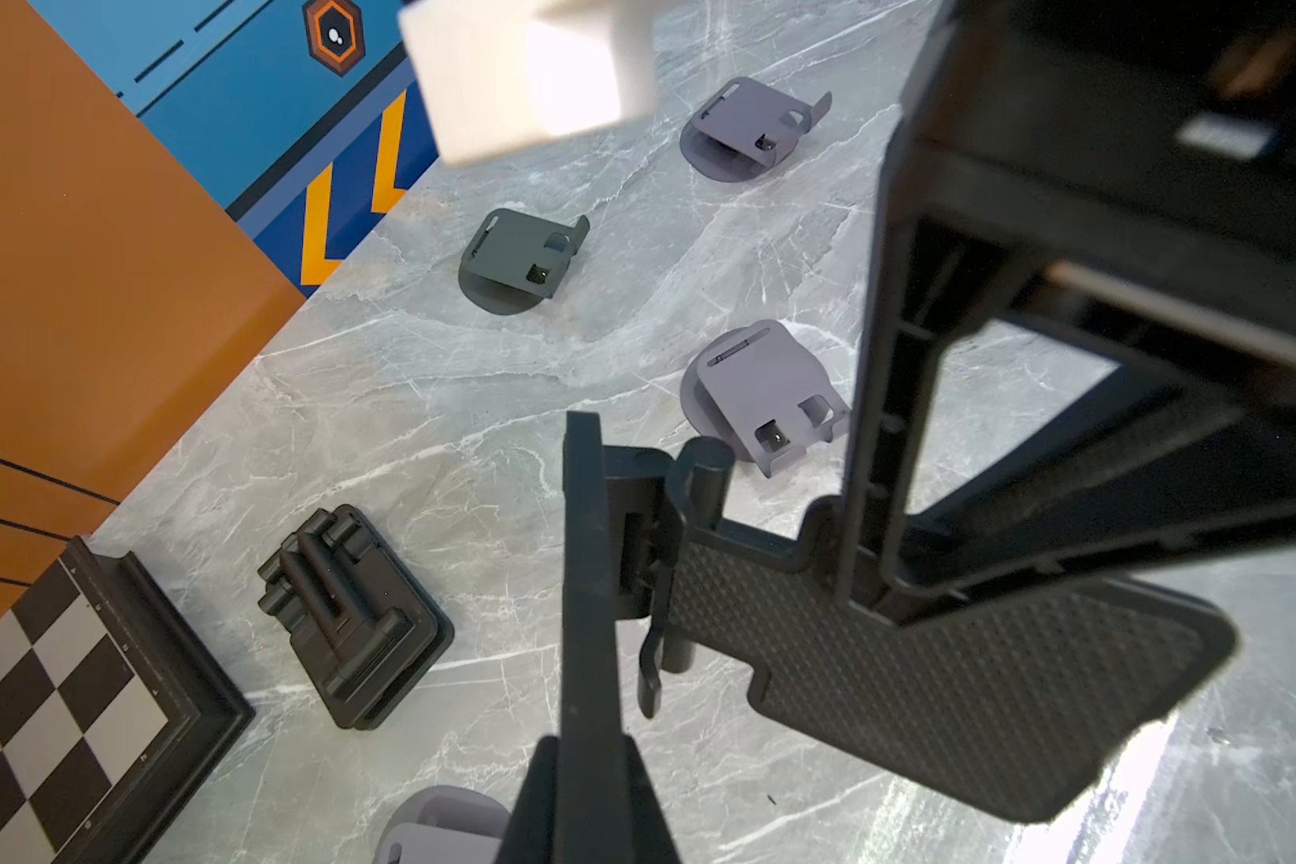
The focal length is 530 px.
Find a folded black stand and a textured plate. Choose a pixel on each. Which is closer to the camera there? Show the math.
Folded black stand: pixel (352, 612), depth ≈ 27.8 cm
Textured plate: pixel (978, 695), depth ≈ 9.7 cm
Depths: 9.7 < 27.8
Closer: textured plate
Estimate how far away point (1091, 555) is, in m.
0.077
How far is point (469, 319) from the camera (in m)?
0.383
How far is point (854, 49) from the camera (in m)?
0.409
